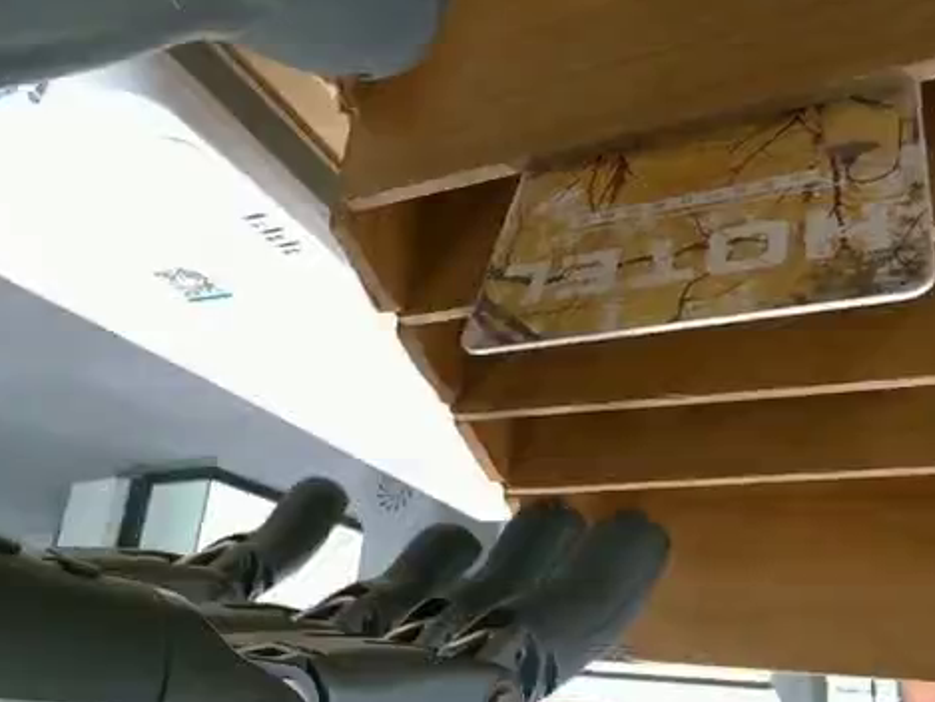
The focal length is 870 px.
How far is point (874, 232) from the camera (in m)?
0.09
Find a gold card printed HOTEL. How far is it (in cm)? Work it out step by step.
Pixel: (706, 220)
Opposite edges: (496, 244), (928, 186)
Size in the image = sqrt((928 - 496)^2 + (244 - 186)^2) = 436 px
Real size ≈ 5.4 cm
Depth = focal length * real size / size in the image = 870 * 5.4 / 436 = 10.8 cm
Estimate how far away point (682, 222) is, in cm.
10.9
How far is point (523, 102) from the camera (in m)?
0.14
